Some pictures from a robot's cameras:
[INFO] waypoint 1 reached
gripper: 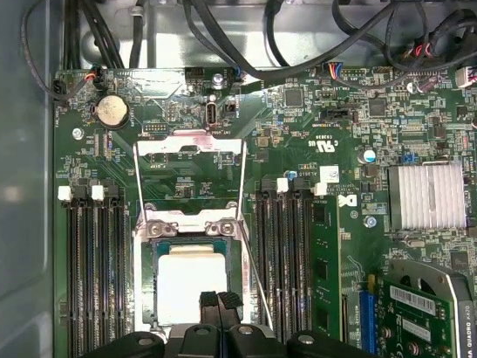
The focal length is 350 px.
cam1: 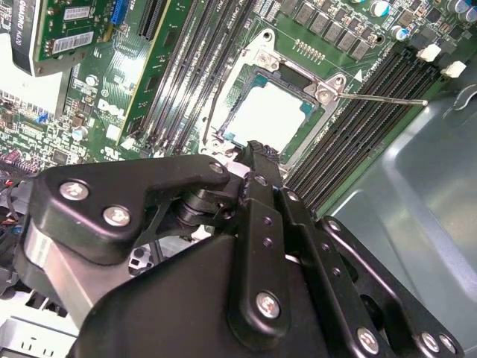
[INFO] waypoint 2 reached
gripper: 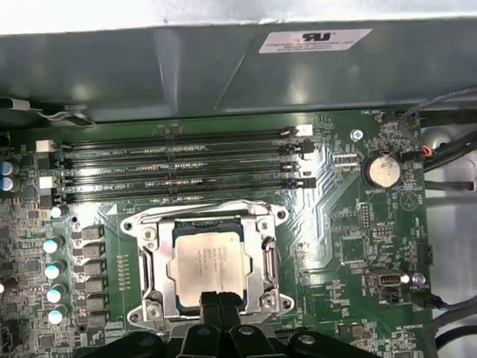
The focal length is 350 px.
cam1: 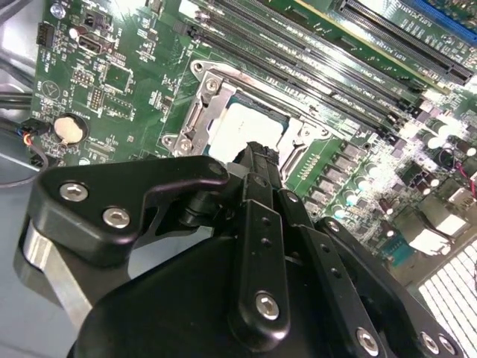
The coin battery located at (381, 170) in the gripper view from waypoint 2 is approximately 24 millimeters in width.
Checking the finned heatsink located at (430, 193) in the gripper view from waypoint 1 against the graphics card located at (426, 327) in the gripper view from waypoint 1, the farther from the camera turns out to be the finned heatsink.
